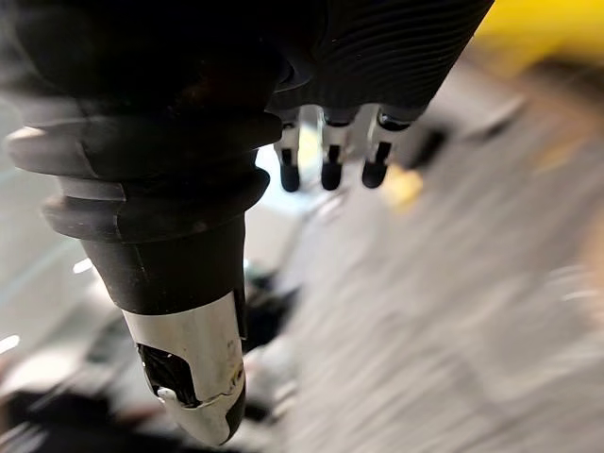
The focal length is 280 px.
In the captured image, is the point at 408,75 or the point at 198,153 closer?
the point at 198,153

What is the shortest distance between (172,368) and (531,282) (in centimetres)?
109.5

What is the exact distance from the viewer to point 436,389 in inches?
35.21

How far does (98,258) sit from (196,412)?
0.053m

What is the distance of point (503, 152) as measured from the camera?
0.904 meters

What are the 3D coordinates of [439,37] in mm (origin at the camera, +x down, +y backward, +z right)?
(-47, -67, 34)

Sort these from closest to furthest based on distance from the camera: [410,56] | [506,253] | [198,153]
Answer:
[198,153], [410,56], [506,253]

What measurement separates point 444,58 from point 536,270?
1065 mm

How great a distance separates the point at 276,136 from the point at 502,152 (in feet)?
3.585

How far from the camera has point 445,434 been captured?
2.857 ft

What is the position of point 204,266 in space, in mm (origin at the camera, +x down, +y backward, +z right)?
(7, -65, -21)

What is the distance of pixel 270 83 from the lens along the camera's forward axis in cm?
6.3

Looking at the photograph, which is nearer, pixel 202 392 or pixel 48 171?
pixel 48 171

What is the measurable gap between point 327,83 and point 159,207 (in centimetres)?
6.5

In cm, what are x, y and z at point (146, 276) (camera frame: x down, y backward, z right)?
(0.8, -6.1, -3.2)

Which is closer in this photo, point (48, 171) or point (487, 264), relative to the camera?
point (48, 171)

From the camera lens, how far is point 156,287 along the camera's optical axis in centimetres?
6.2

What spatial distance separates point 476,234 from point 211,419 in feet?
3.399

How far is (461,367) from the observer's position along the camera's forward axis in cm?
88.4

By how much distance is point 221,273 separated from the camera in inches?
2.65

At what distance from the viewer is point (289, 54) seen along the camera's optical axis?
62 mm

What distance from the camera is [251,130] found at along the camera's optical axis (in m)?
0.061

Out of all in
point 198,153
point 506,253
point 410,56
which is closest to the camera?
point 198,153
